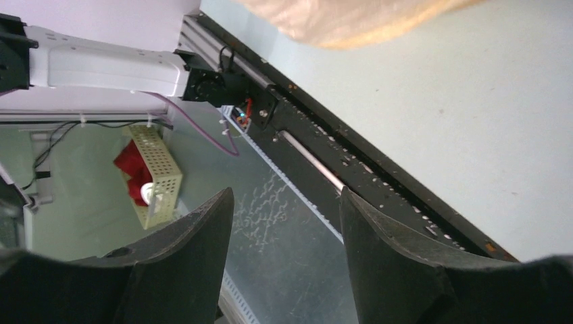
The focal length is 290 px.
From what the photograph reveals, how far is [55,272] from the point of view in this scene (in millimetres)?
40

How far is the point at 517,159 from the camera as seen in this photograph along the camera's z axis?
304mm

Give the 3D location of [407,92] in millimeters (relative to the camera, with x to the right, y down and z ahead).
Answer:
(153, -90, 377)

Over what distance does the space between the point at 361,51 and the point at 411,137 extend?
0.466 ft

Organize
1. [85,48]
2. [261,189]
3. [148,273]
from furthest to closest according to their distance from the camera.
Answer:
[261,189]
[85,48]
[148,273]

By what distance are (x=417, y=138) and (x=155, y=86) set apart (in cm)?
38.6

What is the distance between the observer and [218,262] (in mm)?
119

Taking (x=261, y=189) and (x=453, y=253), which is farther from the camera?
(x=261, y=189)

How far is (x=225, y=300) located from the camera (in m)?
0.743

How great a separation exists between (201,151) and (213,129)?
0.085 m

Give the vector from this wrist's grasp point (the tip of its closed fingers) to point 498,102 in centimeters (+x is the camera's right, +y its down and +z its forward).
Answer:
(22.7, -8.1, 16.0)

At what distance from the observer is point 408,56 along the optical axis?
370 millimetres

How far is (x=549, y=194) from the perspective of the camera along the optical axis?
0.289m

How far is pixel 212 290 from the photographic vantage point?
4.32 inches

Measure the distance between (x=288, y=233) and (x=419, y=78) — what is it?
349mm

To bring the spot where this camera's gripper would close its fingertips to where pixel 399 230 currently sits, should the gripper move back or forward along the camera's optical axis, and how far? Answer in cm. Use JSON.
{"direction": "back", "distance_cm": 5.7}

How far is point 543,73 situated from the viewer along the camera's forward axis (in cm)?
28.3

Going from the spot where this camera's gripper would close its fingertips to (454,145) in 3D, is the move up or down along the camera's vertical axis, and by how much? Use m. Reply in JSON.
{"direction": "up", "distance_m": 0.037}

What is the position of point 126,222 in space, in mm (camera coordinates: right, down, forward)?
(-545, 203, 972)

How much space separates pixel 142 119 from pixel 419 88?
74.8 centimetres

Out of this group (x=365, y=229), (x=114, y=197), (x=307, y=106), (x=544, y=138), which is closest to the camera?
(x=365, y=229)

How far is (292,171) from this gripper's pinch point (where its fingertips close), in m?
0.380

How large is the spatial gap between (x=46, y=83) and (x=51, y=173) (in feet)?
1.751

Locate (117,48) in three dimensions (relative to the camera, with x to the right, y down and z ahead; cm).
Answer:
(-24.6, -16.3, 41.3)

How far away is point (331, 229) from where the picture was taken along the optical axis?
48.2 cm

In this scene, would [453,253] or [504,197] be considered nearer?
[453,253]

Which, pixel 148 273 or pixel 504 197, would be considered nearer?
pixel 148 273
